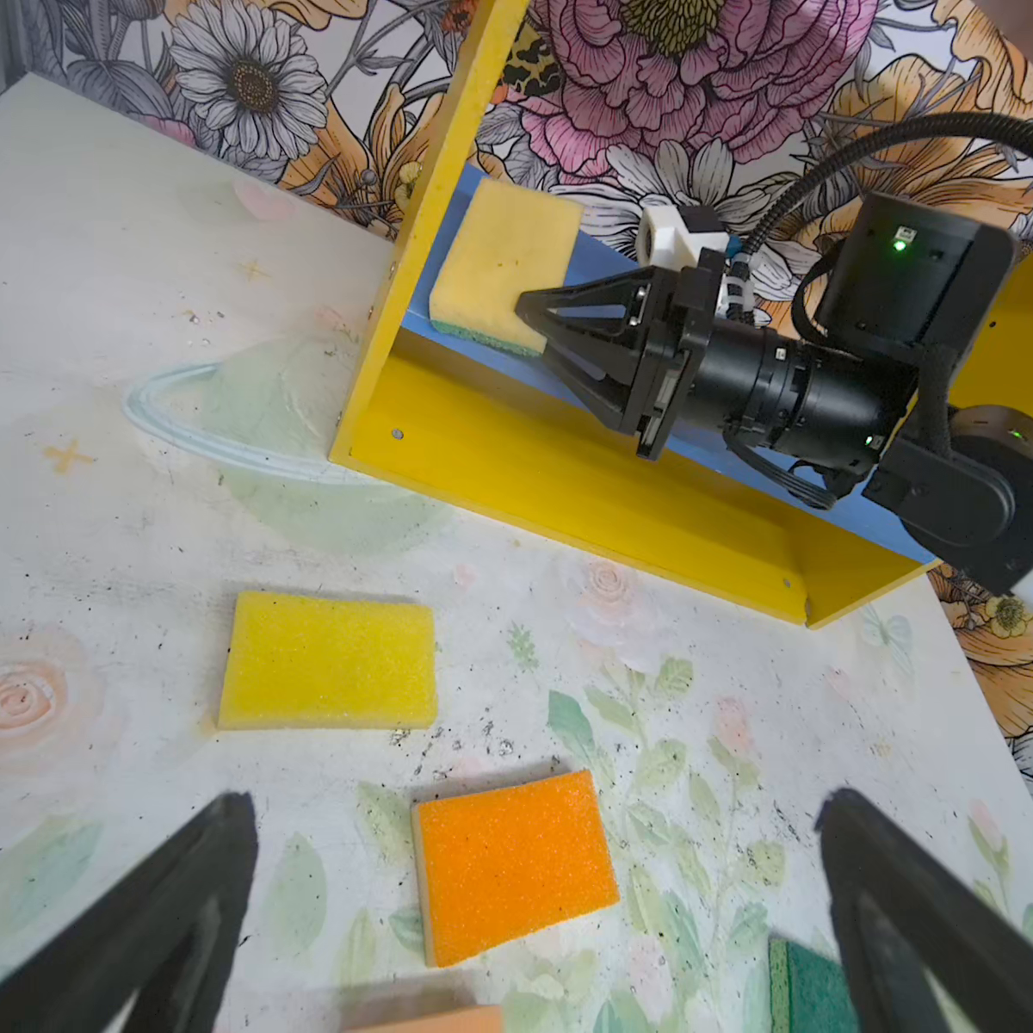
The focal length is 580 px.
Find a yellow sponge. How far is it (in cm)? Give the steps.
Pixel: (330, 661)
Edge pixels: (227, 660), (434, 660)
Apparent size = 434 - 227 = 207 px
Physical size ≈ 11.3 cm
Depth = focal length × physical size / apparent size = 580 × 11.3 / 207 = 31.7 cm
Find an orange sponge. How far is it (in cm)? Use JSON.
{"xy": [513, 848], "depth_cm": 32.6}
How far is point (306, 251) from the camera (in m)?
0.530
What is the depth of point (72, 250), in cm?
41.0
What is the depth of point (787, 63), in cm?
52.9
